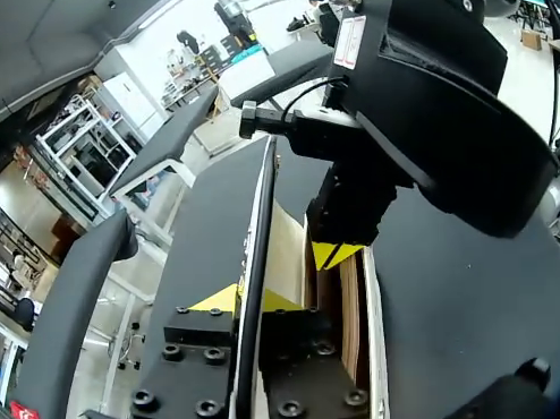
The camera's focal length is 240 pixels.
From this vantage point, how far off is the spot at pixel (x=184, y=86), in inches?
162.4 in

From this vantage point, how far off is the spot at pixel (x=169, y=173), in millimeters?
3427 mm

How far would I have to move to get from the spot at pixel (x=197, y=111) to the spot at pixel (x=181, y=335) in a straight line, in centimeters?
189.2 cm

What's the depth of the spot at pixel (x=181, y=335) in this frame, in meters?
0.068 m

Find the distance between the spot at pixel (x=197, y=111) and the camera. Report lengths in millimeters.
1673 mm

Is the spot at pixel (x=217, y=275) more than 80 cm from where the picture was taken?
no

